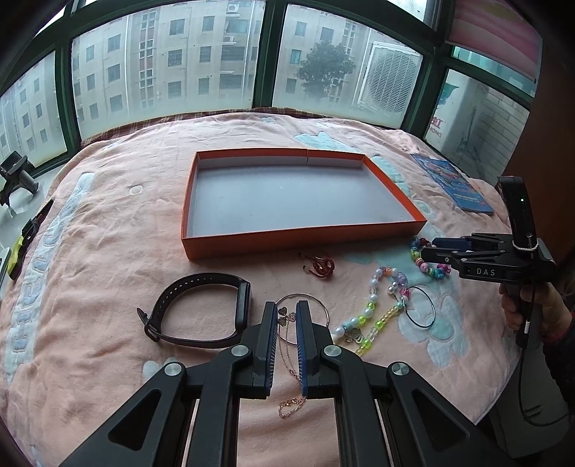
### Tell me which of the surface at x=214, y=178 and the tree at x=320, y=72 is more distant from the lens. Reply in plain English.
The tree at x=320, y=72 is deeper.

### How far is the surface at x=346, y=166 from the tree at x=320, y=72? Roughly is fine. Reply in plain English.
Close to 16 in.

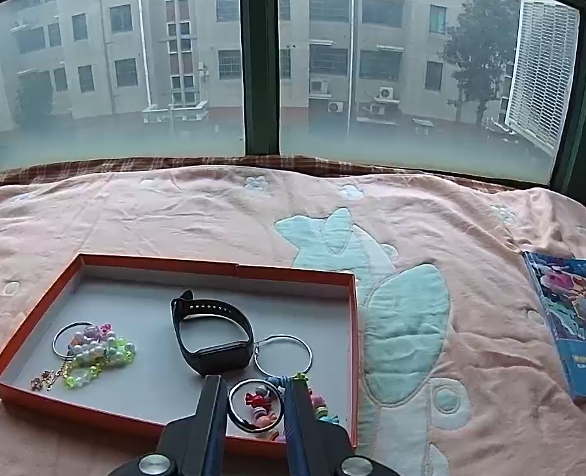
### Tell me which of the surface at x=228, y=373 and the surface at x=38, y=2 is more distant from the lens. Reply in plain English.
The surface at x=38, y=2 is deeper.

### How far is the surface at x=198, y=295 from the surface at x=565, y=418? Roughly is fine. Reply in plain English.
Close to 15 in.

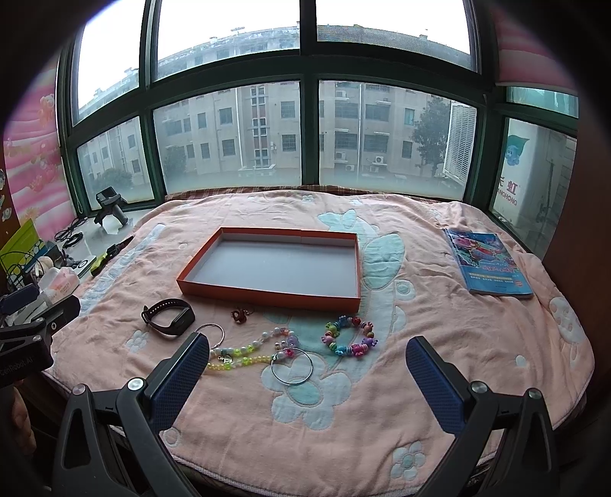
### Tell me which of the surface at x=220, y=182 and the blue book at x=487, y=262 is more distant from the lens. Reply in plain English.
The surface at x=220, y=182 is deeper.

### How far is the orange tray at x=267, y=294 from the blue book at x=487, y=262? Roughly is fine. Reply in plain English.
Close to 18 in.

